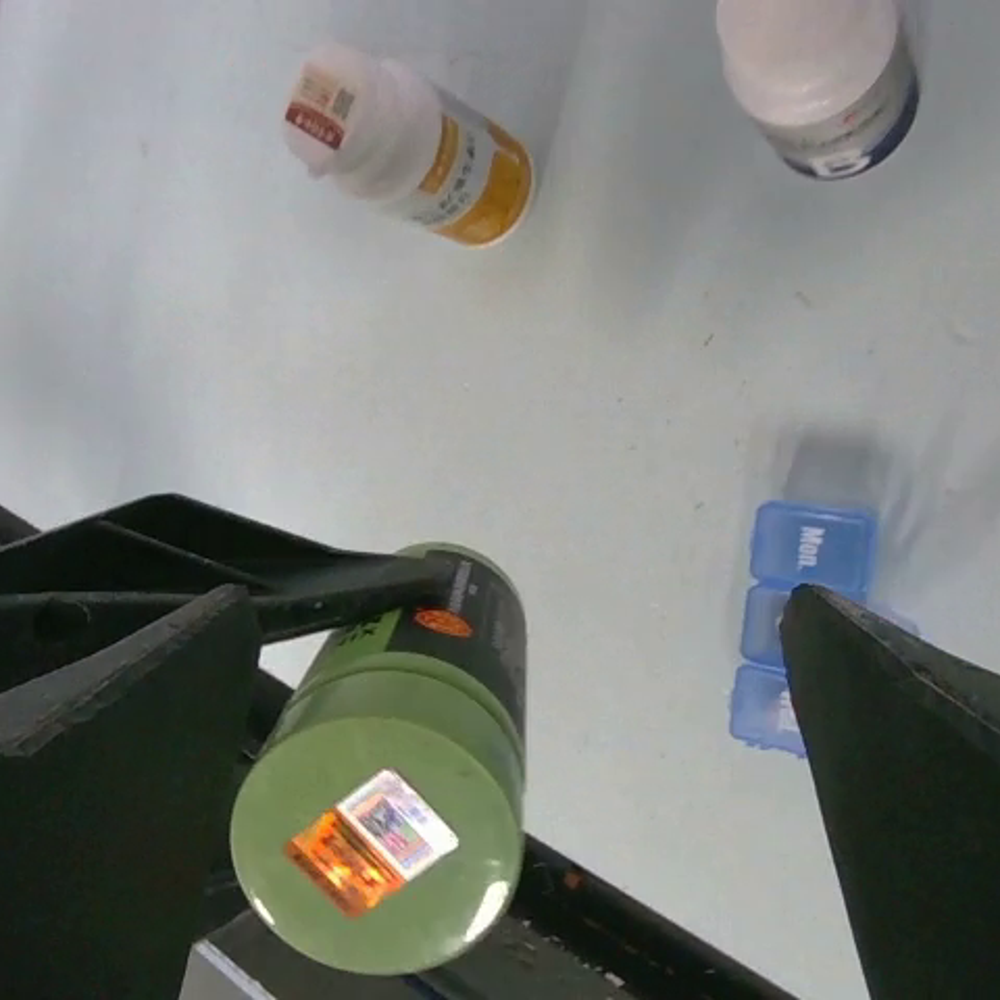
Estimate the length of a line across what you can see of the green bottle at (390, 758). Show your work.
True size: about 4.4 cm
Edges: (262, 757), (524, 760)
Size in the image = sqrt((524 - 262)^2 + (760 - 757)^2) = 262 px
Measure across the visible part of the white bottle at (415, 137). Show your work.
True size: about 4.5 cm
Edges: (381, 206), (440, 89)
Size in the image = sqrt((440 - 381)^2 + (206 - 89)^2) = 131 px
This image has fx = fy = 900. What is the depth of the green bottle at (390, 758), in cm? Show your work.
Distance from the camera = focal length * true size / size in the image = 900 * 4.4 / 262 = 15.1 cm
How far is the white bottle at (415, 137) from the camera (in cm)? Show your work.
Distance from the camera = focal length * true size / size in the image = 900 * 4.5 / 131 = 30.9 cm
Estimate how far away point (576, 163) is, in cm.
36.6
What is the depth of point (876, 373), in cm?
31.1
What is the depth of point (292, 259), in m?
0.44
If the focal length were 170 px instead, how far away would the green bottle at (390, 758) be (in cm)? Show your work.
Distance from the camera = focal length * true size / size in the image = 170 * 4.4 / 262 = 2.9 cm
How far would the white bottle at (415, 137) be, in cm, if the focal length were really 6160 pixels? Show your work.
Distance from the camera = focal length * true size / size in the image = 6160 * 4.5 / 131 = 211.6 cm
